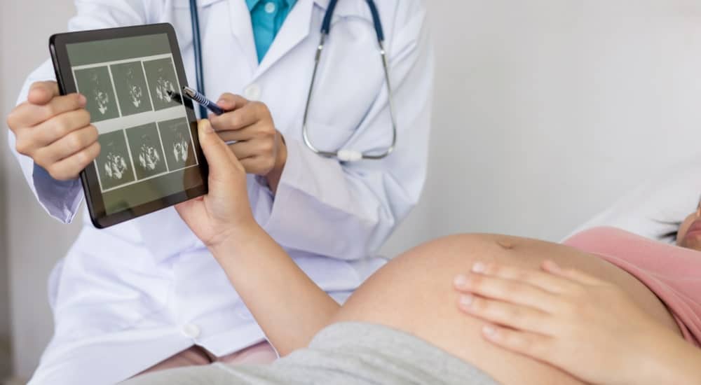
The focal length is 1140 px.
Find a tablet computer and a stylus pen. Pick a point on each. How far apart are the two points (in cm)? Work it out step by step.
Tablet computer: pixel (133, 119), depth ~ 116.9 cm
Stylus pen: pixel (202, 100), depth ~ 121.7 cm
Difference in the image plane ~ 6.8 cm
Depth difference = 121.7 - 116.9 = 4.8 cm
Straight-line distance = sqrt(difference in the image plane**2 + depth difference**2) = sqrt(6.8**2 + 4.8**2) = 8.3 cm
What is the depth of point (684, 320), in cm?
123.1
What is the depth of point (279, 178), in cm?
141.9
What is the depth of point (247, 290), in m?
1.28
